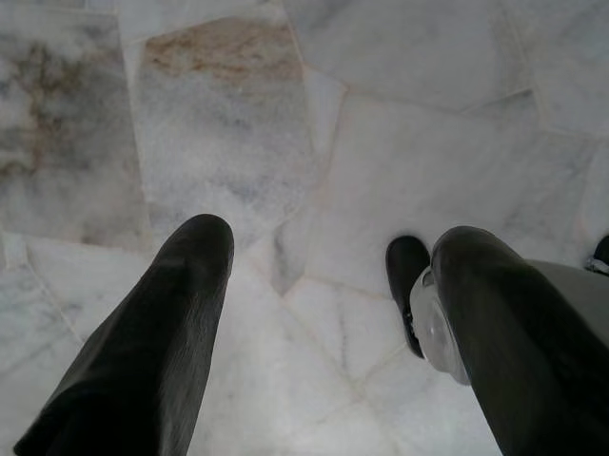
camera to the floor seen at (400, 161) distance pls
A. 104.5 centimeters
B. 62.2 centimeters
B.
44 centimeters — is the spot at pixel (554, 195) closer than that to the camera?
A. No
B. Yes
A.
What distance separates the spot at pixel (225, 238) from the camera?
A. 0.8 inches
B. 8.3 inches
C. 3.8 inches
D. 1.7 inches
C.
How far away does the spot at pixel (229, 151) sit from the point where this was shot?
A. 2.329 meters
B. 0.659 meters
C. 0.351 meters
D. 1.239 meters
B.
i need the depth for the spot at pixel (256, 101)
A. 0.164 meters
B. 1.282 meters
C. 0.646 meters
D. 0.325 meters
C.
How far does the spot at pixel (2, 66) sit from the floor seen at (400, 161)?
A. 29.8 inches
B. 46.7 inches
A.
